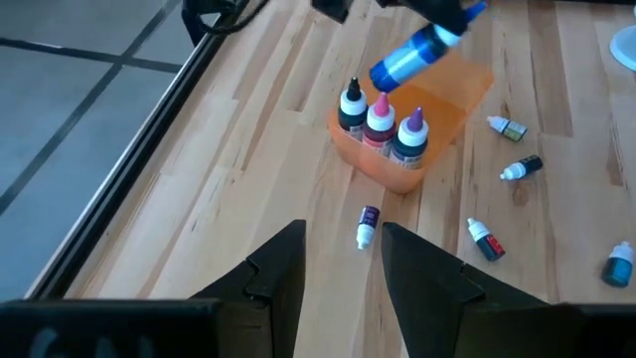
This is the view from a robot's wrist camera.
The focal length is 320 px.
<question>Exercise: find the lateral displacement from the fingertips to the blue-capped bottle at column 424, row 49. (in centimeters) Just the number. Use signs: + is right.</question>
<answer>8.3</answer>
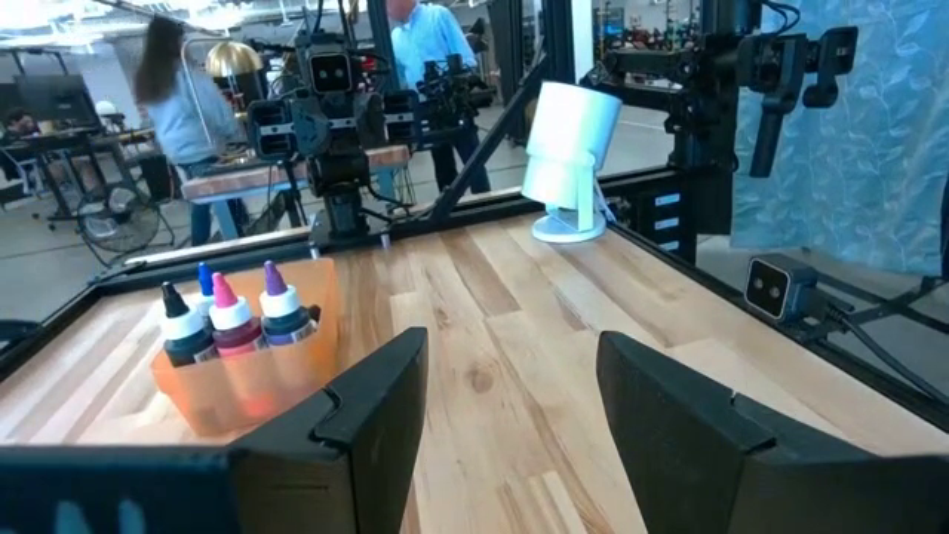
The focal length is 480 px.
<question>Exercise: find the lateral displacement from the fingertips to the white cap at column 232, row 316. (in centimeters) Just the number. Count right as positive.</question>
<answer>-19.2</answer>
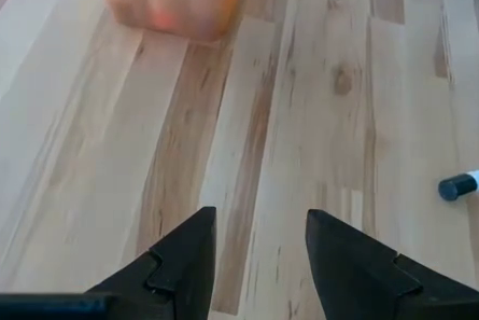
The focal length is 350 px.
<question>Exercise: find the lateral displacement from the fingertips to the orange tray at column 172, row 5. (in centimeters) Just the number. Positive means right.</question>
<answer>-6.6</answer>
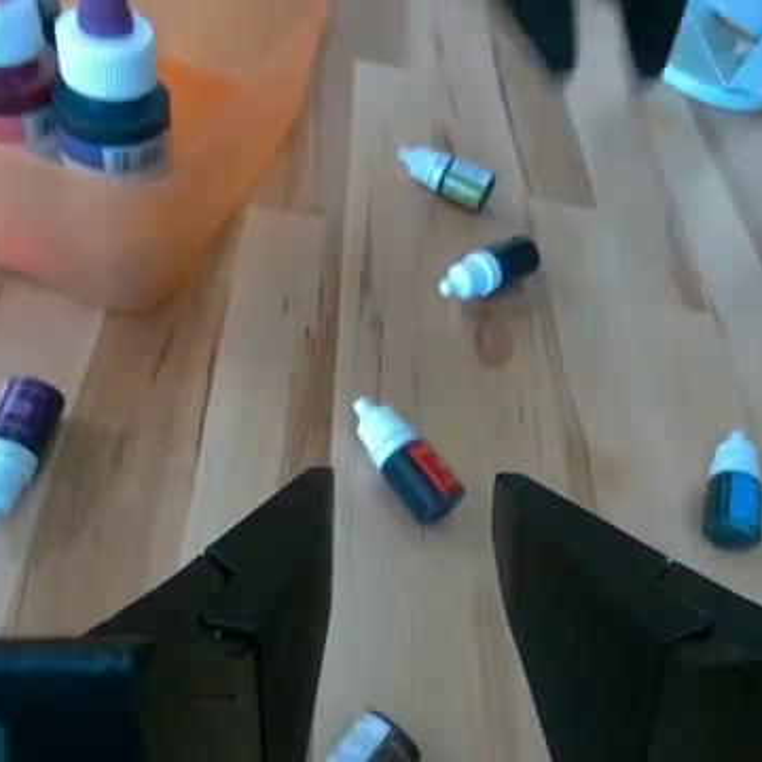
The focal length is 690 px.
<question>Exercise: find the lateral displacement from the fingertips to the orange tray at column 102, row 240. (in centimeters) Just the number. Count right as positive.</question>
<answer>-9.6</answer>
